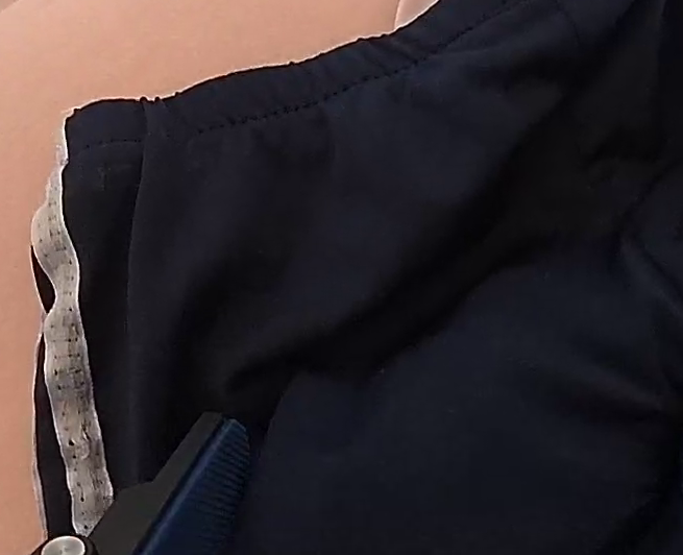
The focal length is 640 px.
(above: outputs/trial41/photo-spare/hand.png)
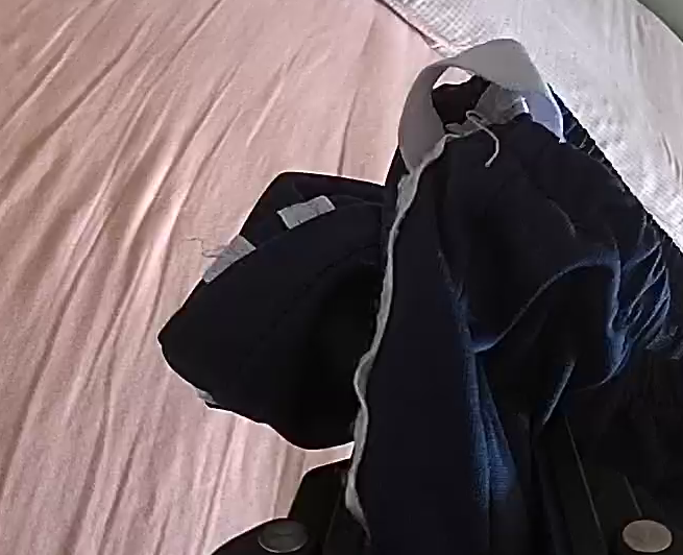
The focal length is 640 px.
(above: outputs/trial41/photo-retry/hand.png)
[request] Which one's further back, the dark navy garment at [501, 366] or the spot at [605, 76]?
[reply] the spot at [605, 76]
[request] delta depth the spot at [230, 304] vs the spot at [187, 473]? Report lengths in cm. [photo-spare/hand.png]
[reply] about 2.1 cm
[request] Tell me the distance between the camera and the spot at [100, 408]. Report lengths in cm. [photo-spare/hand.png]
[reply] about 12.4 cm
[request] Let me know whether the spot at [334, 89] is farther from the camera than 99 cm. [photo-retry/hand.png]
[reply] no
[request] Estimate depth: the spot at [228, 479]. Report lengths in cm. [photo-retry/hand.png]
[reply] about 28.3 cm
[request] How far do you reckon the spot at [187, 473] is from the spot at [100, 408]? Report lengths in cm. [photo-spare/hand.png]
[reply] about 3.7 cm
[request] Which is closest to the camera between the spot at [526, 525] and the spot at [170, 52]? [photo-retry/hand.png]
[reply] the spot at [526, 525]
